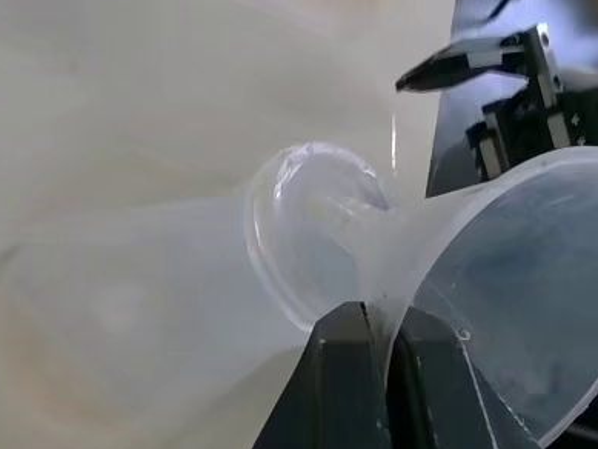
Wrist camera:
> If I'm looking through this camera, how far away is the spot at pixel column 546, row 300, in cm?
12.7 cm.
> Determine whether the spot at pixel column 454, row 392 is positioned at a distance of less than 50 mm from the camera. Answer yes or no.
No.
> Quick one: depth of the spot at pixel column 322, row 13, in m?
0.355 m.
